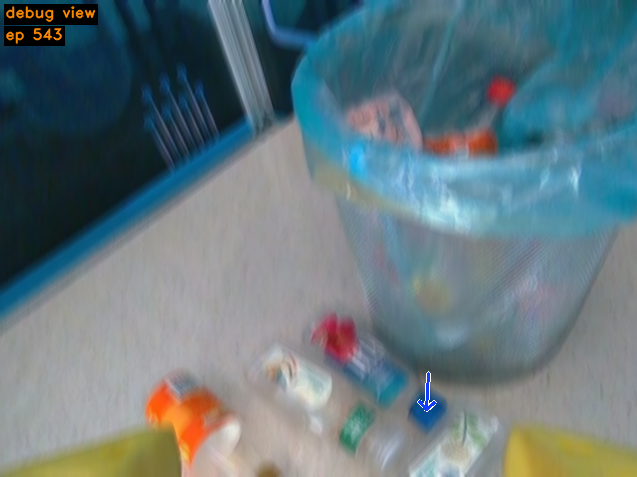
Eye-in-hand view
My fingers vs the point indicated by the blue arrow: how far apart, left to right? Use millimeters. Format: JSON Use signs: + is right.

{"right_mm": 80}

